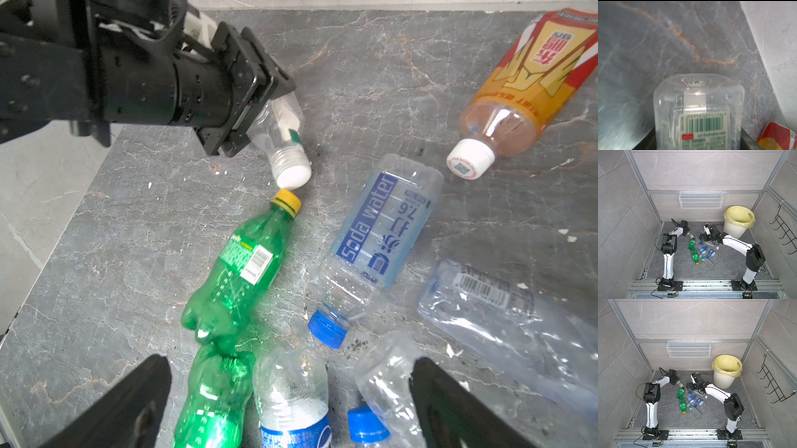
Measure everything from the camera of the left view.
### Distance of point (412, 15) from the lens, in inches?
Close to 12.5 inches.

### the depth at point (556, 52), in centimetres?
19.7 centimetres.

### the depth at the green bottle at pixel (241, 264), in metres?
The camera is 0.231 metres from the green bottle at pixel (241, 264).

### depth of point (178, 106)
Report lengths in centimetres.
It's about 18.5 centimetres away.

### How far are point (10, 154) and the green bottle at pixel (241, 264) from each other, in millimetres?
About 486 millimetres, straight-line.

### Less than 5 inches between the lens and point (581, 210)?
No.

